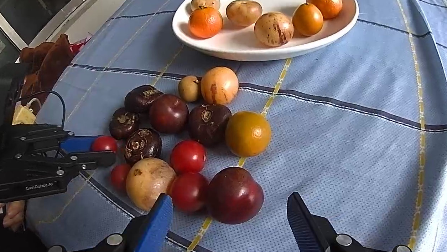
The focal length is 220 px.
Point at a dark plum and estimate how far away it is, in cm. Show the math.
Pixel: (236, 195)
Edges: (210, 216), (254, 179)
Apparent size = √((254 − 210)² + (216 − 179)²) = 57 px
Physical size ≈ 3.9 cm
Depth = focal length × physical size ÷ apparent size = 220 × 3.9 ÷ 57 = 15.1 cm
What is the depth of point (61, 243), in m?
0.166
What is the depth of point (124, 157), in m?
0.220
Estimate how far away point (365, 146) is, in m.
0.162
